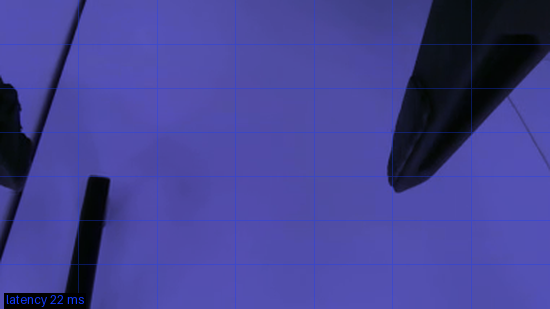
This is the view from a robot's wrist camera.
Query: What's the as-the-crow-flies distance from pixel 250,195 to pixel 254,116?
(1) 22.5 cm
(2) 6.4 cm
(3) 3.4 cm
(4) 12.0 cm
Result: 2
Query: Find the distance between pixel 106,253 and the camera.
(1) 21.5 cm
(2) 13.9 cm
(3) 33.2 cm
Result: 1
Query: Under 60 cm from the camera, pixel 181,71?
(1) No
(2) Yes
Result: 2
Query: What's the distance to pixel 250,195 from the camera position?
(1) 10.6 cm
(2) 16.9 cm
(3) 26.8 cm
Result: 3
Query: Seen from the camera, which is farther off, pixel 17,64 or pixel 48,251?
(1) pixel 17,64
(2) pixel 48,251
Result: 1
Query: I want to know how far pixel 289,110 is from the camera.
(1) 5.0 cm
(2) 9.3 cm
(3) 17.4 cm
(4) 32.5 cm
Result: 4
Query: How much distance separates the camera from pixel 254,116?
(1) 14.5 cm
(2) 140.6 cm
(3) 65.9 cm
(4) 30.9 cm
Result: 4
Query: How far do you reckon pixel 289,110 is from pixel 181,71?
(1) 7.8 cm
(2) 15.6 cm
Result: 1
